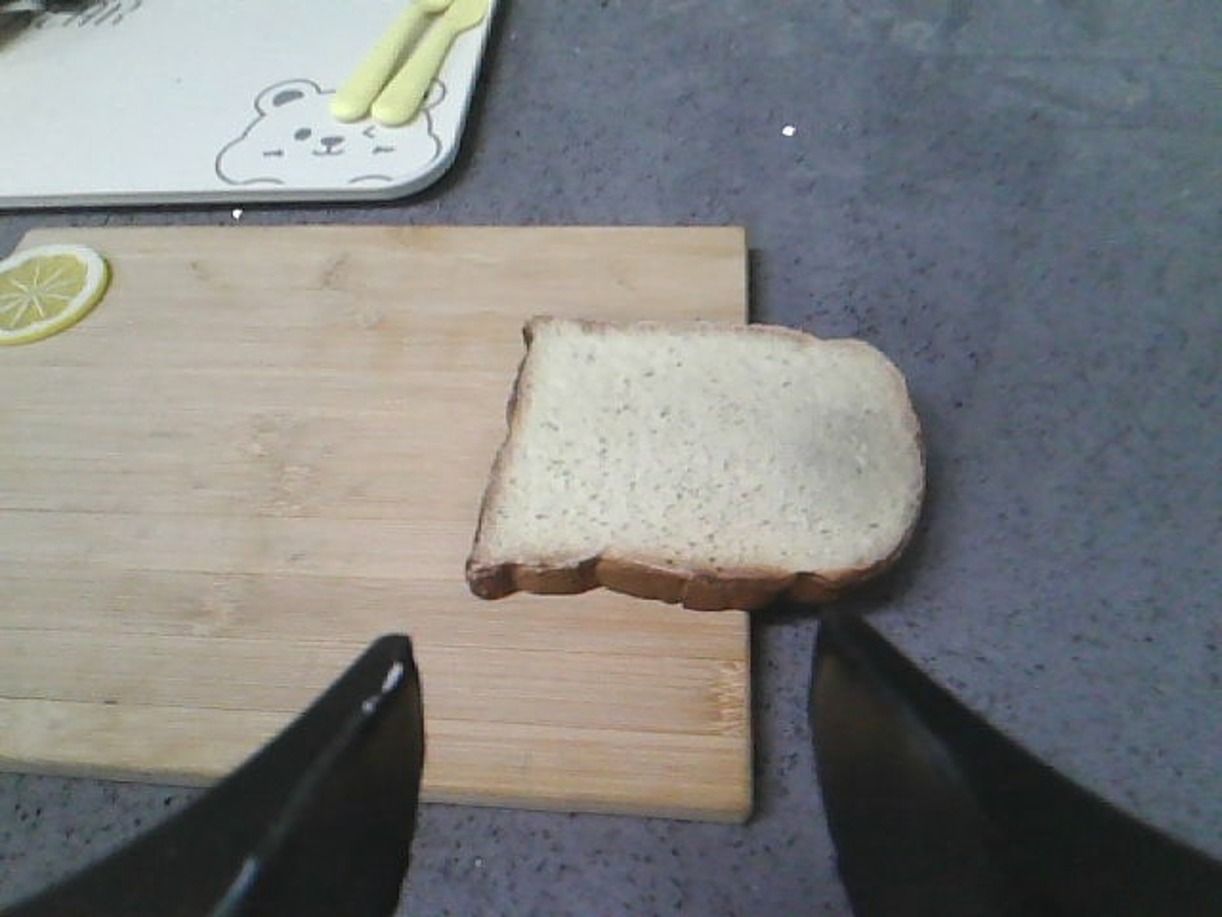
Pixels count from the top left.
object width the pale seeded brown-crusted bread slice: 5.4in
camera-to-pale seeded brown-crusted bread slice distance: 12.0in
depth reading for the cutting board seen at (249, 453): 13.6in
